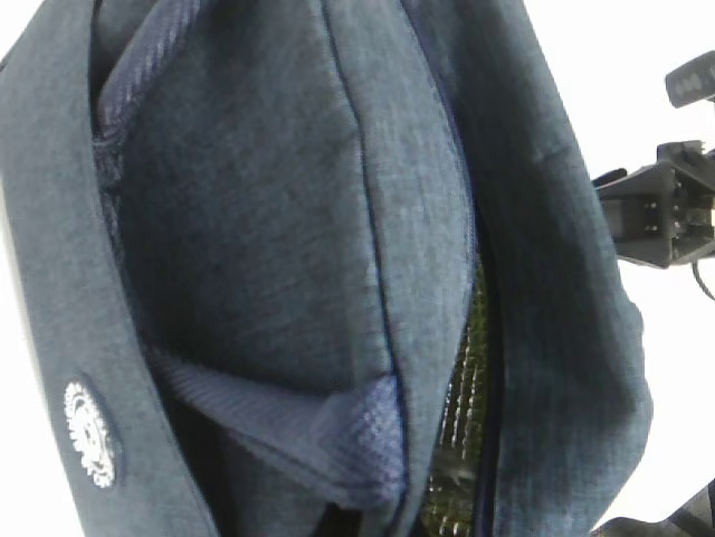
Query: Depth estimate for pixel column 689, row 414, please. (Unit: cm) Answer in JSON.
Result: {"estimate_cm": 43.0}
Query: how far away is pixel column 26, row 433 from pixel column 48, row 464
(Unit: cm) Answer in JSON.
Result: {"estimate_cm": 1.8}
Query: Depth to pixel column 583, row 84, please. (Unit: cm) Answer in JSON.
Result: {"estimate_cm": 49.7}
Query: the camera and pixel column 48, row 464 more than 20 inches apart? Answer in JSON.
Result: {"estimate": false}
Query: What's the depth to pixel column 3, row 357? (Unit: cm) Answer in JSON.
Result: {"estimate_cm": 25.5}
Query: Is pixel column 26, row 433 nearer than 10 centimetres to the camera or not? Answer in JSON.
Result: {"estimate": false}
